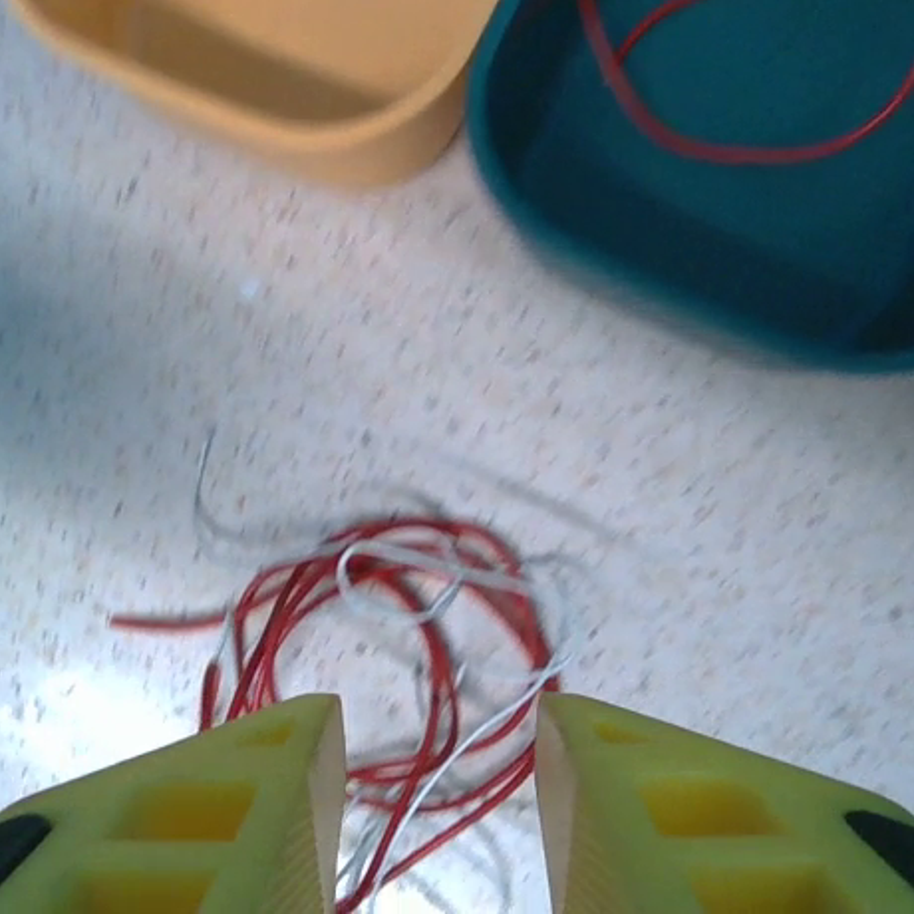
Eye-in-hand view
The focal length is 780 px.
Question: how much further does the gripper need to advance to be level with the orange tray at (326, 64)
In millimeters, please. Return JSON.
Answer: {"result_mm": 259}

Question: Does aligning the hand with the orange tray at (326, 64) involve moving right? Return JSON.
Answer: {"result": false}

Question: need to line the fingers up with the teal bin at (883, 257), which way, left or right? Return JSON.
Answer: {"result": "right"}

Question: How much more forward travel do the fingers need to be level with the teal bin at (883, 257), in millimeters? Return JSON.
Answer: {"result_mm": 199}

